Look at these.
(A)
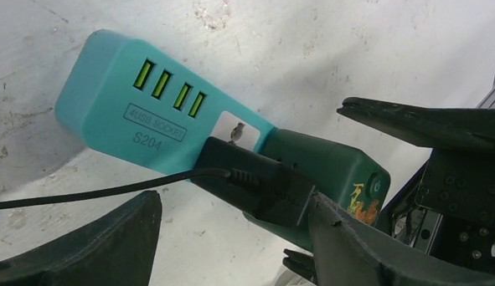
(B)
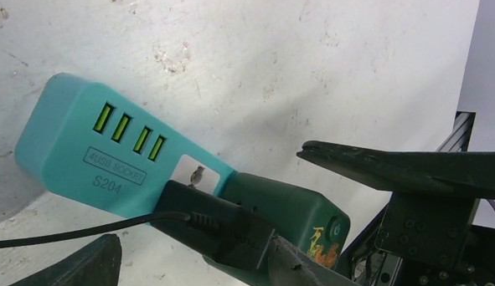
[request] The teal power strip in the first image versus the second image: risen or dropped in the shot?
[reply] risen
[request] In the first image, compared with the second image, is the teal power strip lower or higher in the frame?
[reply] higher
